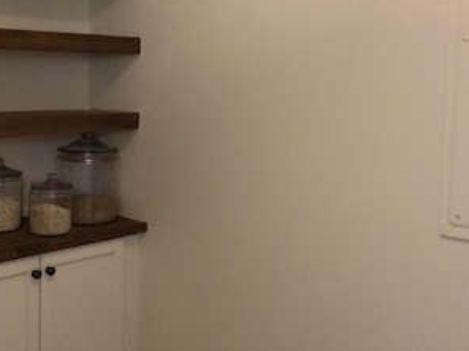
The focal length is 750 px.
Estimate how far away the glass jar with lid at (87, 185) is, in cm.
278.4
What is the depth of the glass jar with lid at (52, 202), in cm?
257.6
